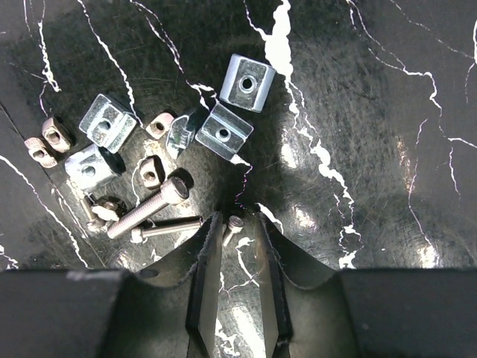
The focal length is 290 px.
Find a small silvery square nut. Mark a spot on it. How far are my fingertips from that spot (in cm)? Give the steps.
Where the fingertips would meet: at (237, 220), depth ~ 14.9 cm
Small silvery square nut: at (35, 145), depth ~ 13.3 cm
Ahead = object depth - fingertip depth = 13.3 - 14.9 = -1.6 cm
Right of the fingertips ~ -9.3 cm
Down from the fingertips ~ -3.6 cm
Total distance = sqrt(ahead**2 + right**2 + down**2) = sqrt((-1.6)**2 + (-9.3)**2 + (-3.6)**2) = 10.1 cm
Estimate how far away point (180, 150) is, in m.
0.122
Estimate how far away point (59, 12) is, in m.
0.118
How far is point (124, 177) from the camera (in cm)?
14.3
